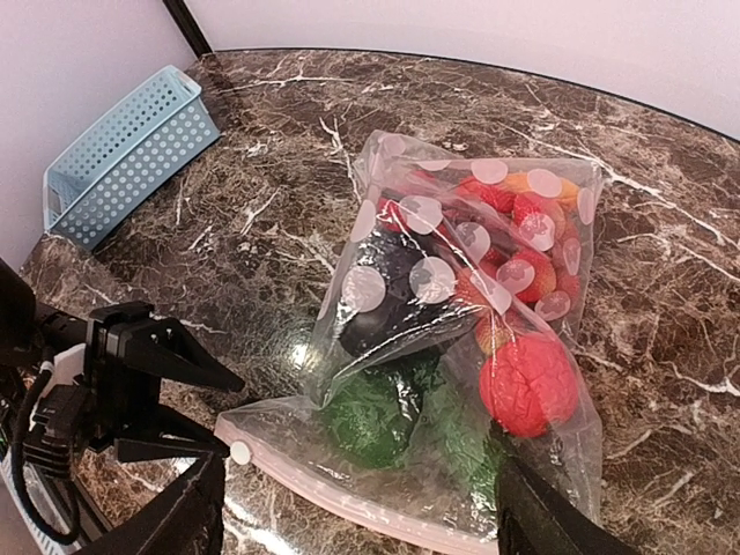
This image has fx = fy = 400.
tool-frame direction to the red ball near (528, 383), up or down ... down
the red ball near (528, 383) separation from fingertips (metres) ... 0.14
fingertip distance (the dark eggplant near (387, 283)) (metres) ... 0.14
